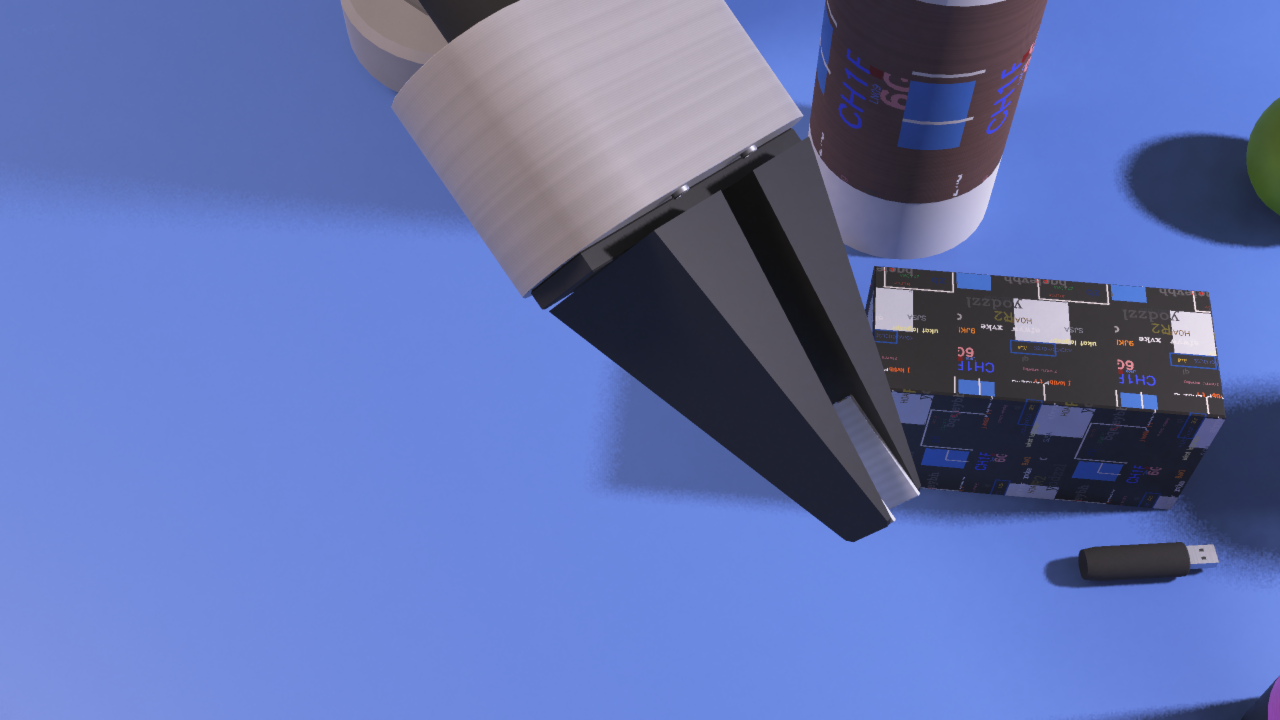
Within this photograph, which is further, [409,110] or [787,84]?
[787,84]

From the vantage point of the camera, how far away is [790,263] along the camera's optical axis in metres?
0.414

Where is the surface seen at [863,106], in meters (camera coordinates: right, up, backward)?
(0.093, 0.105, -0.628)

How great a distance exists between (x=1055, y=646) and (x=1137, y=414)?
0.319 ft

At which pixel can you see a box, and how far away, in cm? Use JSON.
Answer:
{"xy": [1049, 384], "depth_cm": 57.1}

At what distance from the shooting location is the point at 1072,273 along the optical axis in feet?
2.270

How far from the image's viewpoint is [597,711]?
0.577 meters

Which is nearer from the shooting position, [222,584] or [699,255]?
[699,255]

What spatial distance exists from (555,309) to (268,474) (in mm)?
271

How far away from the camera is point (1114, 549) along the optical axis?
601mm

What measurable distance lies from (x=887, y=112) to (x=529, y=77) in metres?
0.283

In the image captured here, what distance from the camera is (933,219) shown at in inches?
26.54

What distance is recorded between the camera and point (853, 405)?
420 millimetres

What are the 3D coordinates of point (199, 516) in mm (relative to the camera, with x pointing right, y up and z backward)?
(-181, -64, -624)

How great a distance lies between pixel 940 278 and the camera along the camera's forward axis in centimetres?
59.9

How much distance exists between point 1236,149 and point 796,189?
40.2 cm

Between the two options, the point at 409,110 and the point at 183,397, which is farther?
the point at 183,397

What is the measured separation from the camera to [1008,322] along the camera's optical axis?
0.587m
